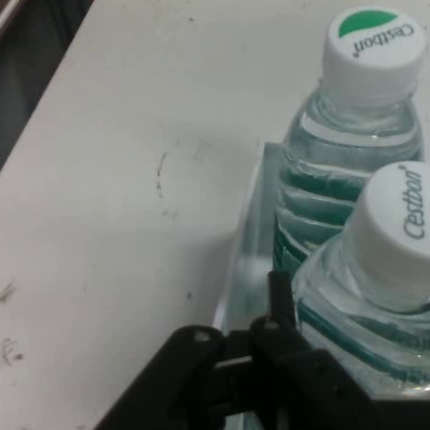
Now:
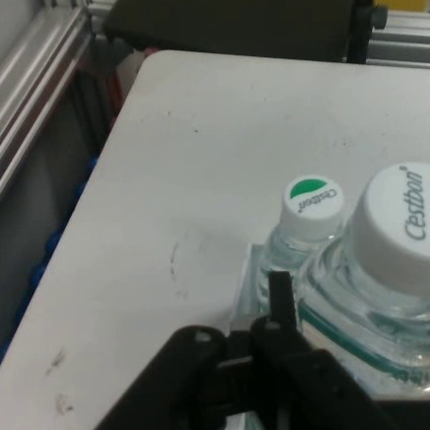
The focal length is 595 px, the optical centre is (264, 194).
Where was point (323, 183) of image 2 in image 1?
[393, 17]
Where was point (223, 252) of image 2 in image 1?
[224, 165]
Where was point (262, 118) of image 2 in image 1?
[274, 6]
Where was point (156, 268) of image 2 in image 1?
[137, 182]
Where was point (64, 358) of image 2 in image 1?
[13, 293]
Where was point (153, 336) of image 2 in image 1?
[132, 267]
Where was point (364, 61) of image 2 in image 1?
out of view
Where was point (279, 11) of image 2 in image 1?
out of view
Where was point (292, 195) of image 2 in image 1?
[342, 33]
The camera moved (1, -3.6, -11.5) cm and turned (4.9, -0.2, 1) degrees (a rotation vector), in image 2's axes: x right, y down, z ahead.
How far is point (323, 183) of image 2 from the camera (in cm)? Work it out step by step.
Same point in image 1: (393, 17)
Lens distortion: small
Corrected for the turn = (393, 17) rotated by (-4.9, 0.2, -1) degrees = (390, 69)
Disparity in y = 69 - 183 = -114 px
Pixels from centre = 69 - 194 = -125 px
Depth = (focal length × move down - pixels from centre × move ahead) / disparity = (595 × (-3.6) - (-125) × (-11.5)) / (-114) = (-2142 - 1437.5) / (-114) = -3579.5 / (-114) = 31.4 cm
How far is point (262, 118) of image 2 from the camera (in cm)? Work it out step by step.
Same point in image 1: (274, 6)
Lens distortion: small
Corrected for the turn = (274, 6) rotated by (-4.9, 0.2, -1) degrees = (273, 60)
Disparity in y = 60 - 118 = -58 px
Pixels from centre = 60 - 194 = -134 px
Depth = (focal length × move down - pixels from centre × move ahead) / disparity = (595 × (-3.6) - (-134) × (-11.5)) / (-58) = (-2142 - 1541) / (-58) = -3683 / (-58) = 63.5 cm
